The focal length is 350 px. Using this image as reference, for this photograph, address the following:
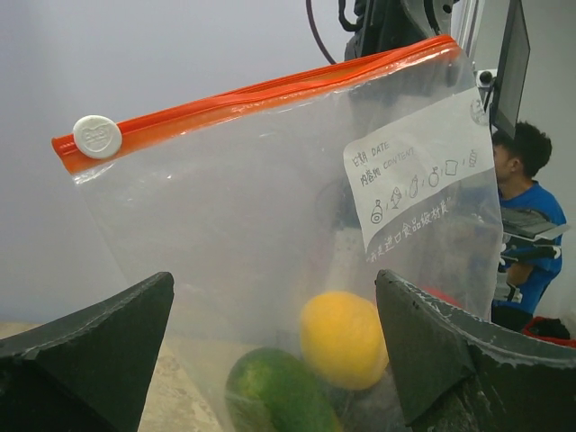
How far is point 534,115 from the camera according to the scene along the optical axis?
1919 mm

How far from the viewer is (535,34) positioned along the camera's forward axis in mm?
1827

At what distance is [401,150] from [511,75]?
0.653 metres

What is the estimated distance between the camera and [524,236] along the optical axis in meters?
0.664

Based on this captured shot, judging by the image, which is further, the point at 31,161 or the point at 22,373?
the point at 31,161

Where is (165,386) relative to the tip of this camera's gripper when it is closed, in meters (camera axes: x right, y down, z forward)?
(-0.214, 0.268, 0.458)

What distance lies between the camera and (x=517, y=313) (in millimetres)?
1423

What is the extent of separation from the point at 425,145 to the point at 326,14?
1.980 ft

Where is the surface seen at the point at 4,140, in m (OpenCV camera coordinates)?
(-0.592, -0.161, 0.712)

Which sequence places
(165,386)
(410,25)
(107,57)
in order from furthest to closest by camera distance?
1. (107,57)
2. (165,386)
3. (410,25)

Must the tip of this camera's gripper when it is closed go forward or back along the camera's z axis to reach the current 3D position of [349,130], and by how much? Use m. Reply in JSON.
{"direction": "forward", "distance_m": 0.054}

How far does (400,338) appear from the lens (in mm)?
116

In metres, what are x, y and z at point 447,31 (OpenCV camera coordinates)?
(0.118, -0.142, 0.262)

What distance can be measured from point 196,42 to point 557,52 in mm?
2057

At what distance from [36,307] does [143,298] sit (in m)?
0.858

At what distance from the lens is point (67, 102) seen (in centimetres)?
70.3

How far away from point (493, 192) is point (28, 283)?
90.8 cm

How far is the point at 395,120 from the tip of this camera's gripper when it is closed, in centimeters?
12.0

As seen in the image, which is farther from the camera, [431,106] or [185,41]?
[185,41]

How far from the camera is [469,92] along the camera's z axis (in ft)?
0.727

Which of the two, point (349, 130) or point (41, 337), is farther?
point (349, 130)

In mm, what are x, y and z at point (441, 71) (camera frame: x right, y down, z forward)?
(92, -91, 214)

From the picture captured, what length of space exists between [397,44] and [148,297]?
10.76 inches

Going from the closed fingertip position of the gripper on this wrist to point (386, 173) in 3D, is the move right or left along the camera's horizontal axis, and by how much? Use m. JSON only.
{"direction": "right", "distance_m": 0.063}

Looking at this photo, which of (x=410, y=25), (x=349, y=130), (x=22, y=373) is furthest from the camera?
(x=410, y=25)

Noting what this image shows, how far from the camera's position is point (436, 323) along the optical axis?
8.9cm

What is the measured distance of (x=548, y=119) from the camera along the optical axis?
1930mm
